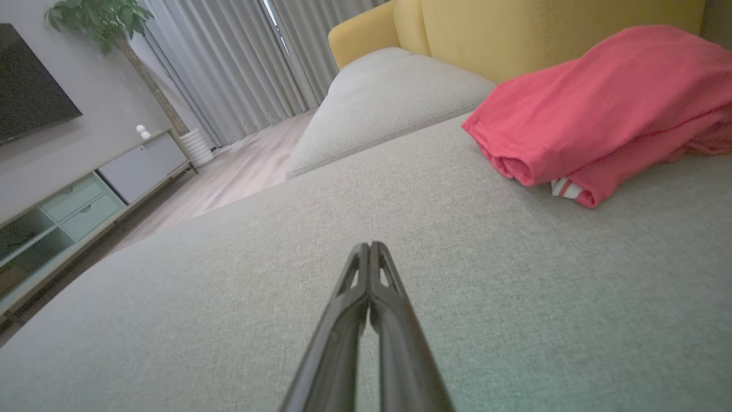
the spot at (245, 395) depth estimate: 18.0 centimeters
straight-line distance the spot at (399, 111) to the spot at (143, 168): 252.5 centimeters
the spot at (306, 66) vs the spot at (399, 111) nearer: The spot at (399, 111)
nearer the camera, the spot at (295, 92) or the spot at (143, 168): The spot at (143, 168)
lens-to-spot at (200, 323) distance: 24.3 centimeters
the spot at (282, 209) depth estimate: 35.6 centimeters
